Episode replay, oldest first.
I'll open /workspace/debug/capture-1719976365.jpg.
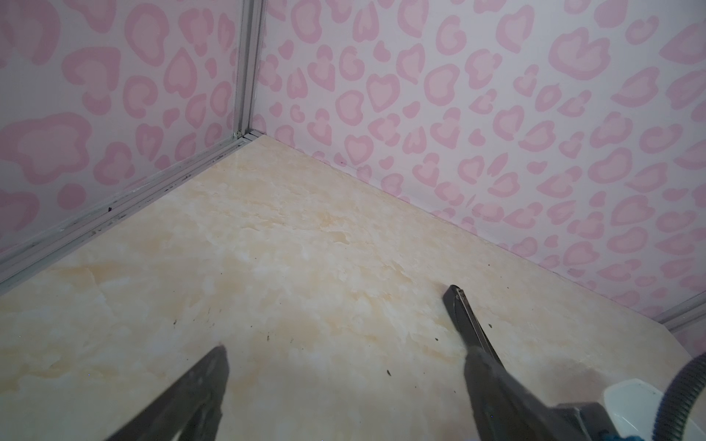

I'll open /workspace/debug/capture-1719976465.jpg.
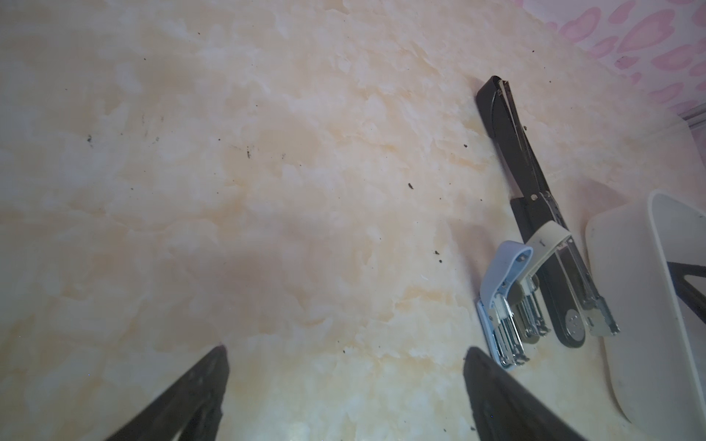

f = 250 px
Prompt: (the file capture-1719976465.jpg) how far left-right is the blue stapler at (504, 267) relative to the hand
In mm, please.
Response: right 127mm

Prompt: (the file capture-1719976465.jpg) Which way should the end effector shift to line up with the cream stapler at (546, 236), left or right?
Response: right

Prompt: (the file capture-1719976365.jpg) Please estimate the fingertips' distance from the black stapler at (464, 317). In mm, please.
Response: 341mm

